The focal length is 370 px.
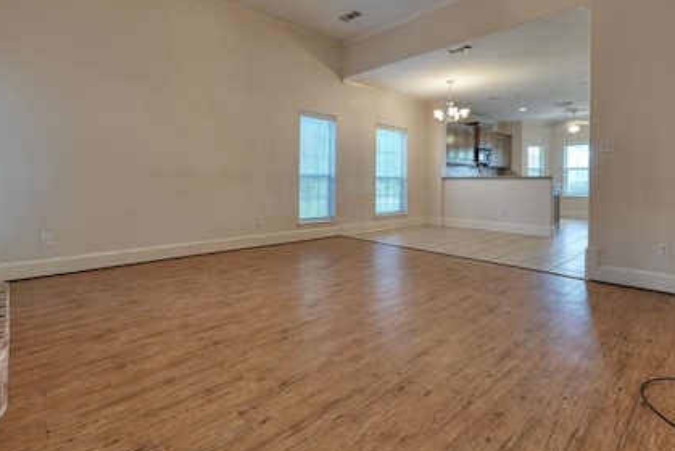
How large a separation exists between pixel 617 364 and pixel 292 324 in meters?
1.80

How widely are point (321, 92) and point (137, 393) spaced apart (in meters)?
5.05

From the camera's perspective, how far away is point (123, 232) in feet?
12.9

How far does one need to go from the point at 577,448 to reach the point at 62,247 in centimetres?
420

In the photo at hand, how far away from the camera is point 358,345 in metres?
2.23

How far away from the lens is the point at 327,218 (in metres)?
6.16

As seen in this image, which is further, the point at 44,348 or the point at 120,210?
the point at 120,210

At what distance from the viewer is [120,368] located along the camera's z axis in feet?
6.25

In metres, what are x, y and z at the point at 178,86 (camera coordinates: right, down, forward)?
(-1.93, -1.69, 4.13)

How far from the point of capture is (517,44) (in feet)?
14.9

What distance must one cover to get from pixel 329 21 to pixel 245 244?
3.43m

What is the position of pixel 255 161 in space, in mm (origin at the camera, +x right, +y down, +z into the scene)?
(-1176, -921, 5022)

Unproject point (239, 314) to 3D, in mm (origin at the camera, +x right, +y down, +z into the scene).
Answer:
(-714, 614, 2663)

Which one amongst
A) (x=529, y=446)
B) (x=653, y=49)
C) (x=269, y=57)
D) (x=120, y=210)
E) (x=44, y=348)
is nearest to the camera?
(x=529, y=446)

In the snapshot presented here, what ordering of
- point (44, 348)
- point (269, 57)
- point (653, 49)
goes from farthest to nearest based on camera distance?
point (269, 57)
point (653, 49)
point (44, 348)

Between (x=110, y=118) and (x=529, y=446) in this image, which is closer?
(x=529, y=446)

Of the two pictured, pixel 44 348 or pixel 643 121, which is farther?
pixel 643 121

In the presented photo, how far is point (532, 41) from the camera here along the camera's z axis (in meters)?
4.43

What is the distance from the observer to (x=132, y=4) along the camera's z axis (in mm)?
3656

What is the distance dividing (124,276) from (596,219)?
15.0 feet

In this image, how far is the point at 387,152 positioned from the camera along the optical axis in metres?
7.30

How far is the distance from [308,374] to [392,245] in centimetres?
375

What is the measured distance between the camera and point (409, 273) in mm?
3917
